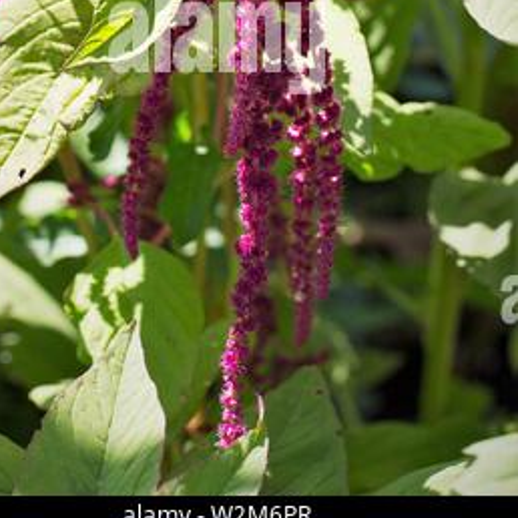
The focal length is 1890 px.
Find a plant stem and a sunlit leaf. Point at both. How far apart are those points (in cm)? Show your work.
Plant stem: at (444, 264), depth: about 127.0 cm
Sunlit leaf: at (101, 432), depth: about 83.2 cm
Offset across the image: about 20.6 cm
Depth offset = 127.0 - 83.2 = 43.8 cm
Distance = sqrt(offset across the image^2 + depth offset^2) = sqrt(20.6^2 + 43.8^2) = 48.4 cm
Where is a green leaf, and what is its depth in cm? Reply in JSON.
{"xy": [37, 59], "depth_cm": 89.6}
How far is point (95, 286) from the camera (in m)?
0.991
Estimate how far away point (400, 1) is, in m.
1.201
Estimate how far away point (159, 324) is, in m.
0.981
